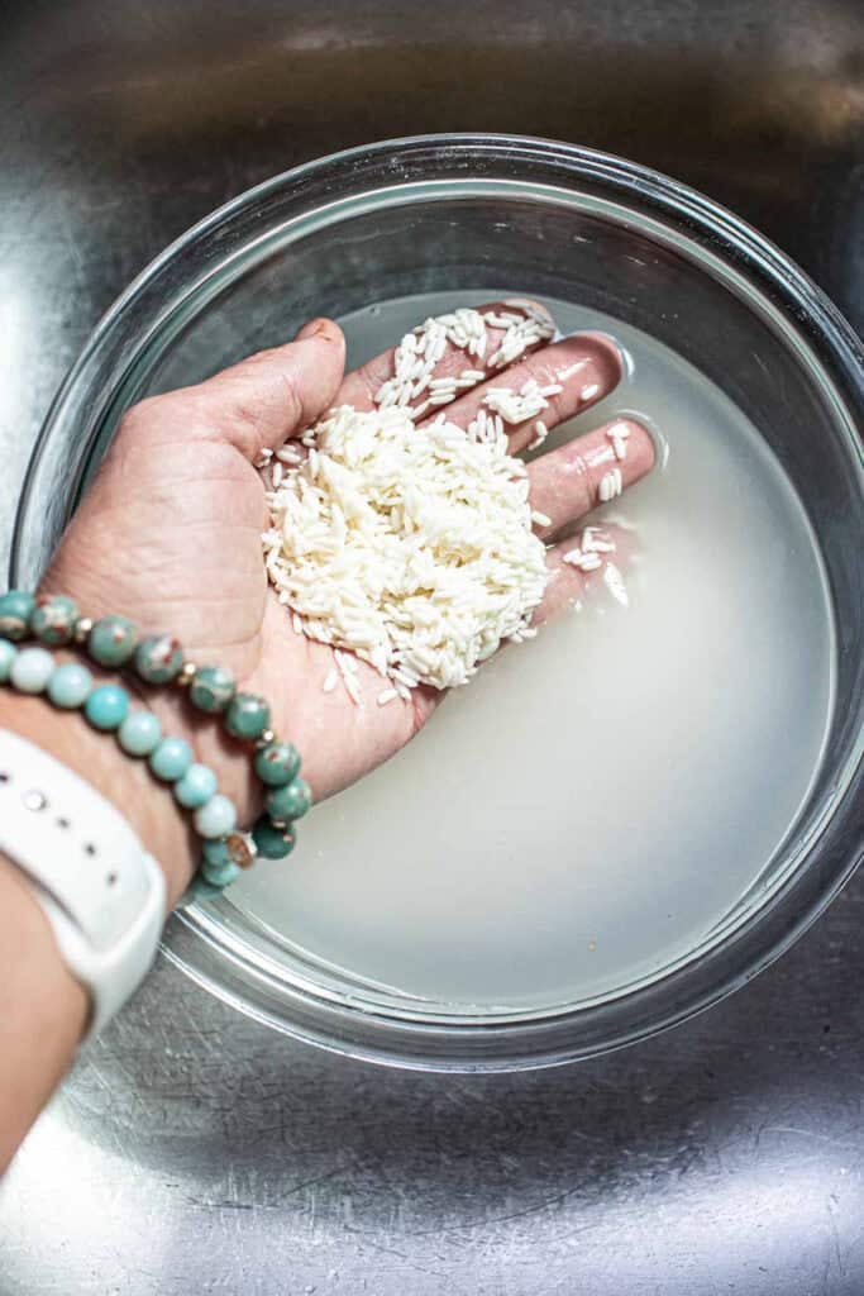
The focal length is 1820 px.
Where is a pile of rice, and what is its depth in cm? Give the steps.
Position in the image: (407, 543)
Edges: (304, 439), (500, 642)
Size in the image = sqrt((500 - 304)^2 + (642 - 439)^2) = 282 px
True size: about 8.2 cm
Depth = focal length * true size / size in the image = 1820 * 8.2 / 282 = 52.9 cm
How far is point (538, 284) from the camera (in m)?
0.60
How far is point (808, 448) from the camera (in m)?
0.58
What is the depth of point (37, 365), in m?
0.59
